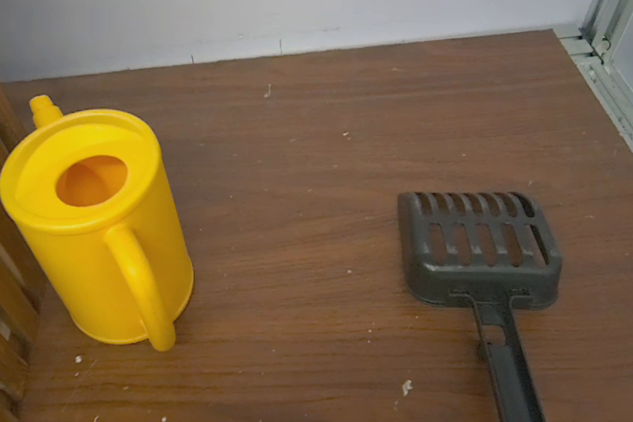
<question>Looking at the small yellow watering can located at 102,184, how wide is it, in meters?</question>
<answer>0.087 meters</answer>
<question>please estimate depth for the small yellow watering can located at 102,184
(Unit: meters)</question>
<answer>0.327 meters</answer>
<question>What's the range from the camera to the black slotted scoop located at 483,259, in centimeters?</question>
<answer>33.8 centimeters</answer>
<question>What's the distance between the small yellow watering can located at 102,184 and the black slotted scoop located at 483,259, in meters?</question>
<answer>0.245 meters</answer>
